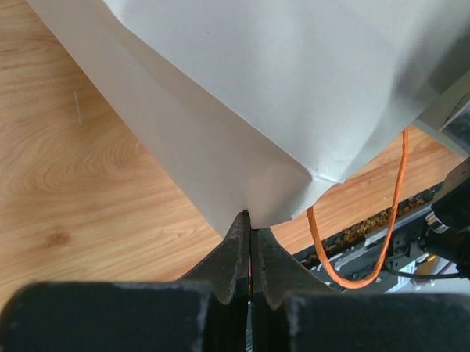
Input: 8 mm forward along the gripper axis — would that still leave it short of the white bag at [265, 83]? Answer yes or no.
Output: yes
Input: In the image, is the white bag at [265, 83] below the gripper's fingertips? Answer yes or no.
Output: no
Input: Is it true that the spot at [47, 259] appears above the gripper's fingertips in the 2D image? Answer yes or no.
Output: no
